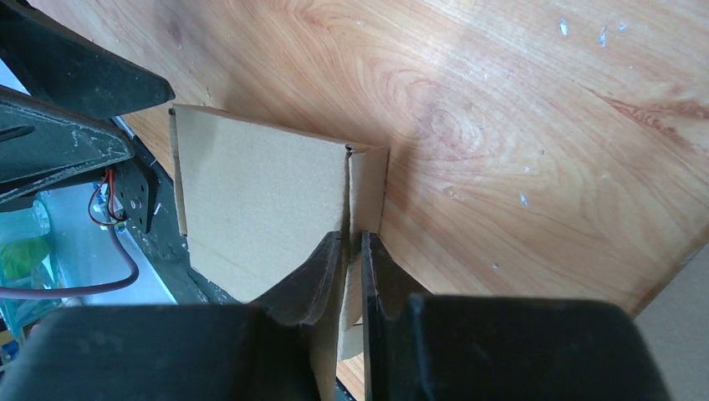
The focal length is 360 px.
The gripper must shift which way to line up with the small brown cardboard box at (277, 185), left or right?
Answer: left
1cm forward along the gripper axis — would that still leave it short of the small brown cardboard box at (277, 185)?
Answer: yes
